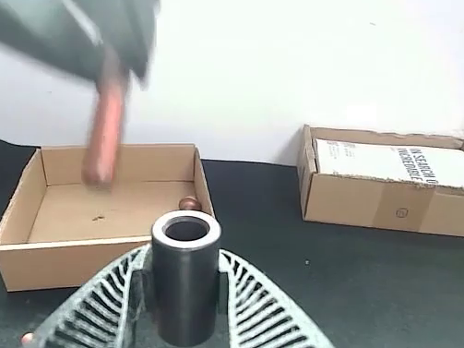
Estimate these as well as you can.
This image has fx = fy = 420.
What does the black cylindrical sleeve measure across? Give it in mm.
Answer:
21 mm
Which is farther out, the black cylindrical sleeve or the open brown cardboard box?
Answer:
The open brown cardboard box
Can you estimate how far the black cylindrical sleeve at (x=185, y=296) is from the open brown cardboard box at (x=69, y=259)? Give it in mm.
Answer:
200 mm
What is the true length of the black cylindrical sleeve, not its size in pixels? Give it in mm.
Answer:
42 mm
